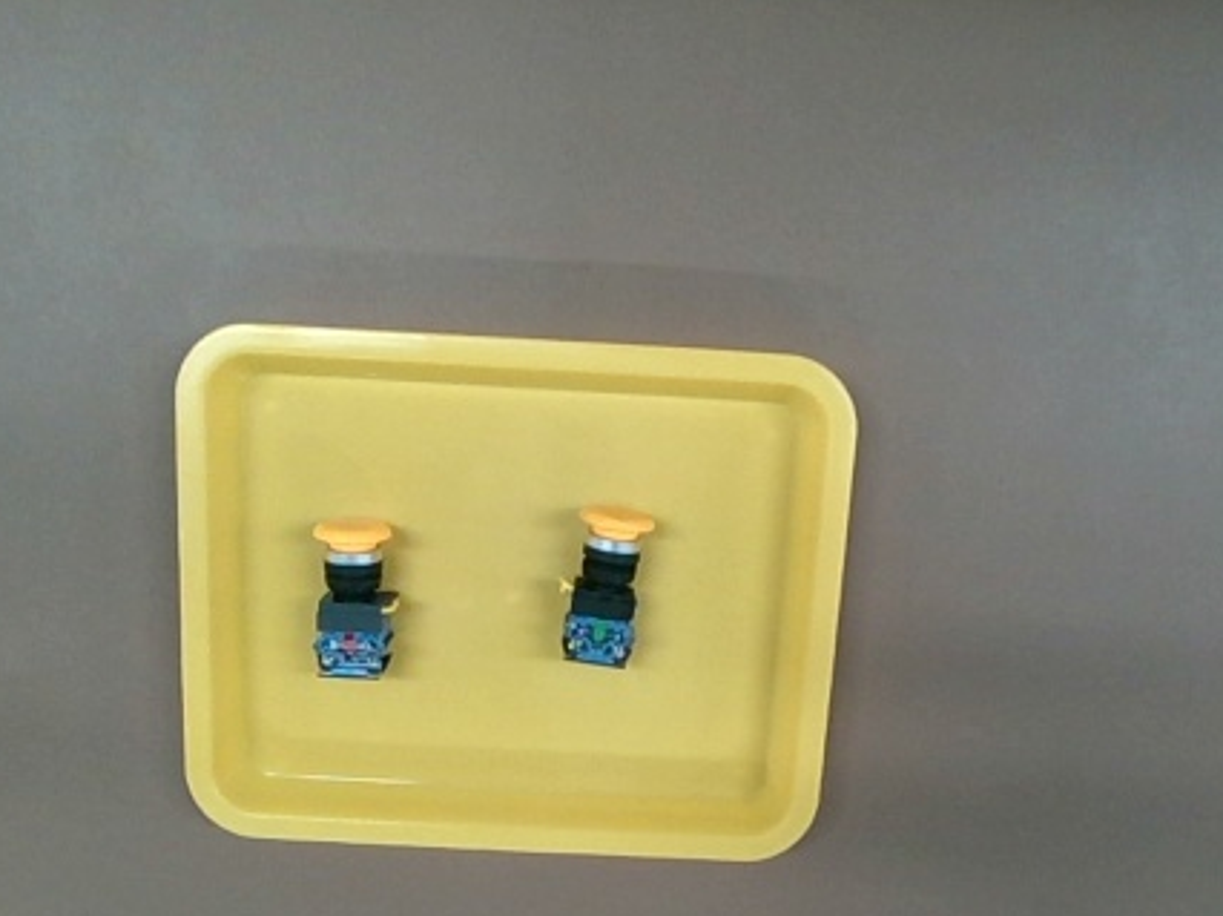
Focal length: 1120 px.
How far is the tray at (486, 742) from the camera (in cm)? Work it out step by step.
Physical span ≈ 33.5 cm
Edges: (182, 578), (836, 609)
Apparent span = √((836 − 182)² + (609 − 578)²) = 655 px
Distance = focal length × physical span ÷ apparent span = 1120 × 33.5 ÷ 655 = 57.3 cm
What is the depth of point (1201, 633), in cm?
59.9
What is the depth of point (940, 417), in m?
0.574
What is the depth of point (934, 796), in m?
0.617
